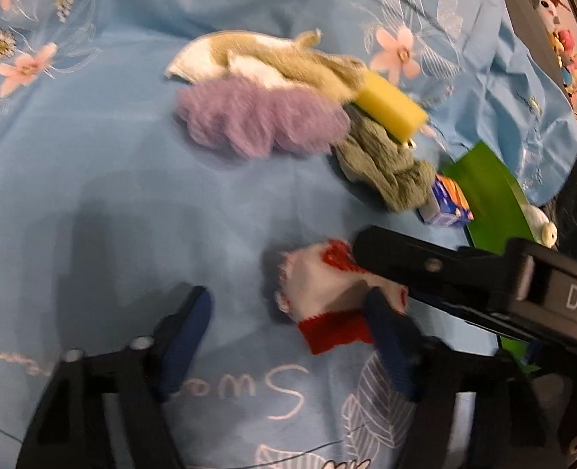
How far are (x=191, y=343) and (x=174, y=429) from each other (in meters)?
0.051

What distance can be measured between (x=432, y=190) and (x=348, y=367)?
0.172 metres

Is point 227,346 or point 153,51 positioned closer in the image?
point 227,346

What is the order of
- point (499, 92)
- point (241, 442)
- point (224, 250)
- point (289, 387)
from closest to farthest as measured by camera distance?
point (241, 442) → point (289, 387) → point (224, 250) → point (499, 92)

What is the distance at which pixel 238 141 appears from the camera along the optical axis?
0.445ft

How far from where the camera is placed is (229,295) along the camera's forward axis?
0.132 metres

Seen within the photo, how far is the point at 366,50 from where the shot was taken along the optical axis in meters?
0.267

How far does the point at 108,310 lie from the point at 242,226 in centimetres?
9.0

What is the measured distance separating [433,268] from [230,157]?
0.486 ft

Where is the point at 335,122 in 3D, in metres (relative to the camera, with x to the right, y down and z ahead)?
(0.031, -0.073, 0.160)

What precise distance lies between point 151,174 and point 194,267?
0.067 metres

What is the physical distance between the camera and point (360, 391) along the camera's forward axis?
127 millimetres

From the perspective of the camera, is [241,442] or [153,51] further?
[153,51]

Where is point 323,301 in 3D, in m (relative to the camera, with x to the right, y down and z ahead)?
(0.015, 0.030, 0.114)

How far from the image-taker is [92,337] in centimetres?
9.2

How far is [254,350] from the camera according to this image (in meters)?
0.122

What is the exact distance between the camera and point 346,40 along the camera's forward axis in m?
0.256

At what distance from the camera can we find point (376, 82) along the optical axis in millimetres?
227

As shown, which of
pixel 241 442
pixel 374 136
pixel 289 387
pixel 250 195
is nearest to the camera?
pixel 241 442

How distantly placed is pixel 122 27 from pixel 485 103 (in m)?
0.655

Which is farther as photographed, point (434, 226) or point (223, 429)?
point (434, 226)

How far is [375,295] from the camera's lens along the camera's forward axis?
0.105 m

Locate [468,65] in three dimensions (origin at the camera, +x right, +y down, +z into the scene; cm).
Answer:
(28.5, -26.4, 27.7)
